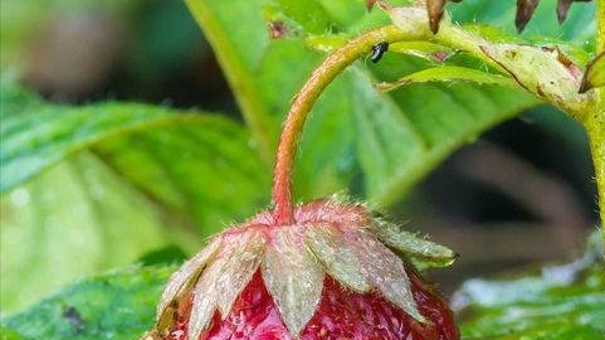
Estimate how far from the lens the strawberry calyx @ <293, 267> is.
Around 100 mm
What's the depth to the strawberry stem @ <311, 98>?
Around 101 mm
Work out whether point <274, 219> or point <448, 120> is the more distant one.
Point <448, 120>
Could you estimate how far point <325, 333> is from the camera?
Around 99 mm
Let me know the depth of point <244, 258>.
Around 101 mm
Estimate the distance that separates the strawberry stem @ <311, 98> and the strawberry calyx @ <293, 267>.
Around 10 mm
